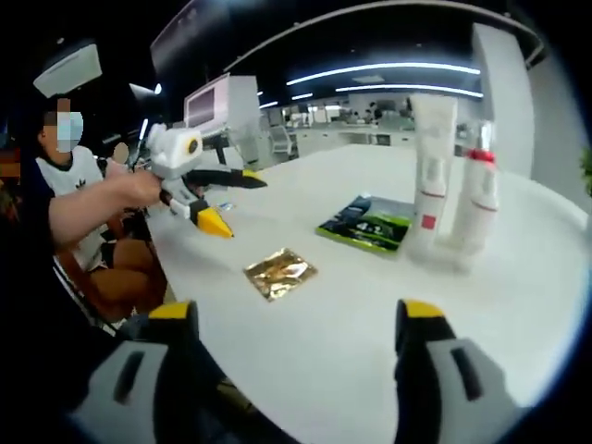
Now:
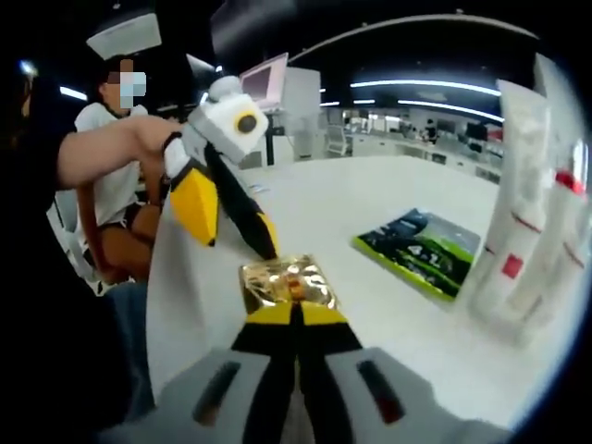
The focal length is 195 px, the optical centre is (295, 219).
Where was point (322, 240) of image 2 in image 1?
[293, 235]
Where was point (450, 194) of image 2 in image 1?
[391, 174]
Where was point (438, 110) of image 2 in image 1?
[377, 91]
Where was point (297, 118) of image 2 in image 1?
[240, 126]
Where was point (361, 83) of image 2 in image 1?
[297, 80]
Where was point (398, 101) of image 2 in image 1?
[335, 90]
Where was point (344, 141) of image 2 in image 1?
[288, 140]
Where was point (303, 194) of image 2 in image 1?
[268, 203]
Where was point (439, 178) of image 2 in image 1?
[381, 162]
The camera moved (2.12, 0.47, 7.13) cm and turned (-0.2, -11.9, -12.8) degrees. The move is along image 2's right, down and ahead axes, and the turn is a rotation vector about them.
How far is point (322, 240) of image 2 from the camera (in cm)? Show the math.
Match in image 1: (293, 235)
Lens distortion: small
Corrected for the turn = (293, 235) rotated by (0.2, 11.9, 12.8) degrees = (330, 238)
Shift in x = 330 - 322 = 8 px, too small to triangulate
Estimated depth: about 20.4 cm
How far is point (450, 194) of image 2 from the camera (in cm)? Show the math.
Match in image 1: (391, 174)
Lens distortion: too large to triangulate
Estimated depth: about 34.3 cm
